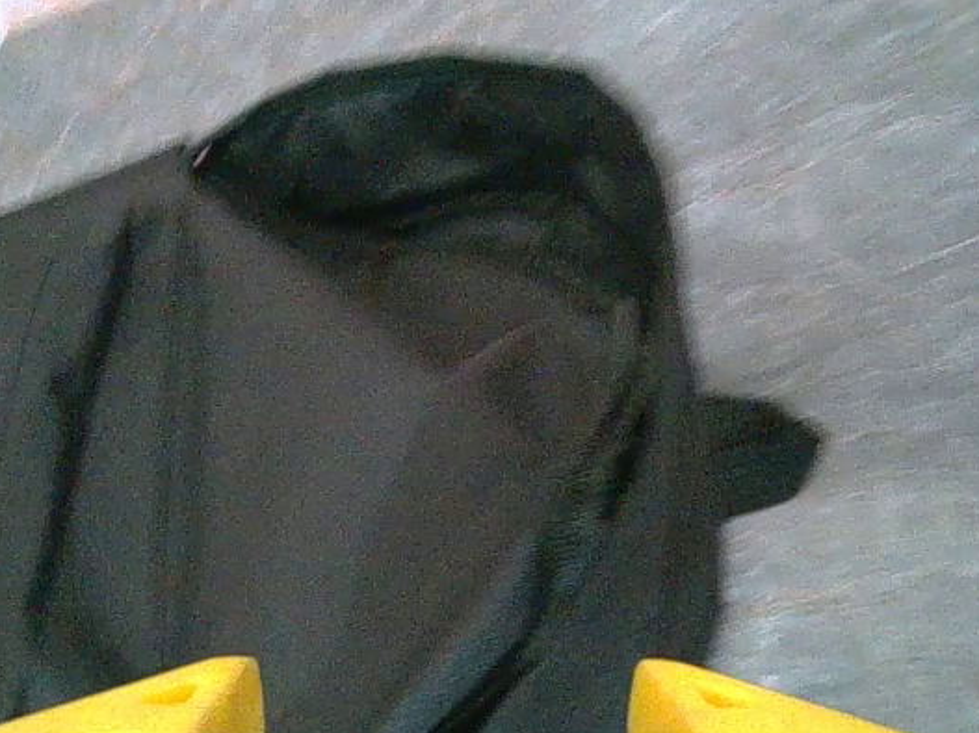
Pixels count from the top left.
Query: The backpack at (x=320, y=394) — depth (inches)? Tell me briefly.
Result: The backpack at (x=320, y=394) lies at roughly 8 inches from the camera.
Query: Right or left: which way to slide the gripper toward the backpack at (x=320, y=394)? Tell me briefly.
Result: Relative to the gripper, the backpack at (x=320, y=394) is on the left.
